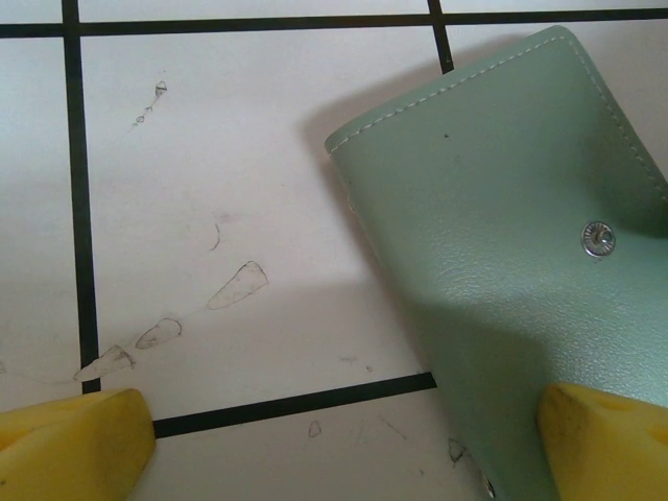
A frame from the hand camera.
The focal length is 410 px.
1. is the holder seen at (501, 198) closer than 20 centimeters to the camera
Yes.
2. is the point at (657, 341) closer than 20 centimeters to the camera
Yes.
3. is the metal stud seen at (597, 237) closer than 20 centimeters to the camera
Yes.
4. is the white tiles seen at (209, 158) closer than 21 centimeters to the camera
Yes.
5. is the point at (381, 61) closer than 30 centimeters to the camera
Yes.
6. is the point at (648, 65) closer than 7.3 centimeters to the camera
No.
